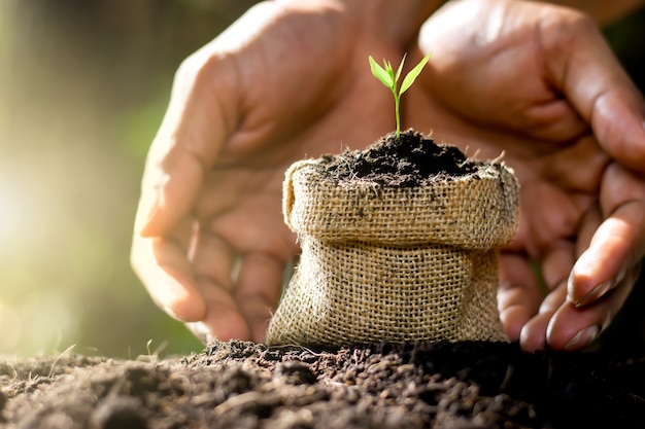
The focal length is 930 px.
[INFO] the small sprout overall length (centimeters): 2.6
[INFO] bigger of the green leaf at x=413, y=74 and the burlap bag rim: burlap bag rim
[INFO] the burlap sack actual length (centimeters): 7.1
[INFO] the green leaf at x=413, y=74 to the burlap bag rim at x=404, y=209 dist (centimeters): 4.7
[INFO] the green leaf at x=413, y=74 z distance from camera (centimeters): 29.6
